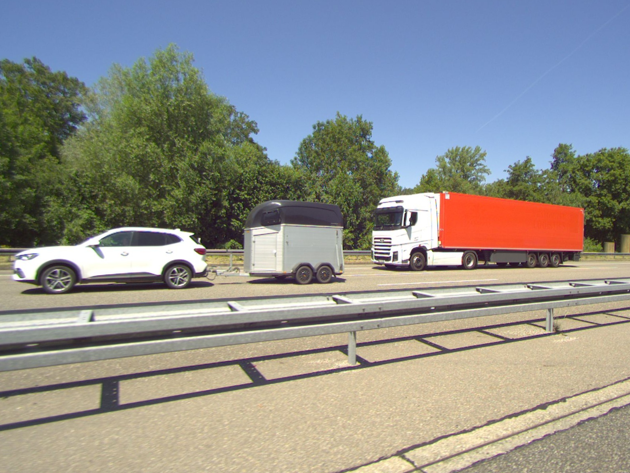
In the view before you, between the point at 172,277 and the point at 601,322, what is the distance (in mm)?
10262

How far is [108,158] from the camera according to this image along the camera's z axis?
880 inches

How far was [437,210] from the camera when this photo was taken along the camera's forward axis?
20314mm

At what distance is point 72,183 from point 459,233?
21770 mm

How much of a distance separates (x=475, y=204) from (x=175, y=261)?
1674 centimetres

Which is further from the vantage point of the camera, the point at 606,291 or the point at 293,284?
the point at 293,284

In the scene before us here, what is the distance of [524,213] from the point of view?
2359 cm

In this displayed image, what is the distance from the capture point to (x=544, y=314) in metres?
6.43

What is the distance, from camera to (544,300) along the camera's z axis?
5796mm

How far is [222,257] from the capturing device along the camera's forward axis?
11710 mm

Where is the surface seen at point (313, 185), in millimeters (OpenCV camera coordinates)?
(-59, -3572, 28641)

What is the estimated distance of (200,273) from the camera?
11387 millimetres

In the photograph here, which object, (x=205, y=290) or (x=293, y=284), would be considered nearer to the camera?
(x=205, y=290)

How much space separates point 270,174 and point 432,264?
12.0 m

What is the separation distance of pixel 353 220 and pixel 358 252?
1.13m

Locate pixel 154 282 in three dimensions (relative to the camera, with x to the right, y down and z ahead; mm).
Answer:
(-4305, 1191, 10832)

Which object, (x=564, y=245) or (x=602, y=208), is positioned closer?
(x=564, y=245)

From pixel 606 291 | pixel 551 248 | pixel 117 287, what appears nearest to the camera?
pixel 606 291

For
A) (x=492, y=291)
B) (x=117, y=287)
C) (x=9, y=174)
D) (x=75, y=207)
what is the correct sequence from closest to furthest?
(x=492, y=291), (x=117, y=287), (x=9, y=174), (x=75, y=207)

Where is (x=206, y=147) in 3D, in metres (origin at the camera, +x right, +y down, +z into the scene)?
(-6.30, -4.95, 23.31)

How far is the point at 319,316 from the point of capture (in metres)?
4.12

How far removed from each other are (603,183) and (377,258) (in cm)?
4804

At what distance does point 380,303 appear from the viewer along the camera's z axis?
14.4 feet
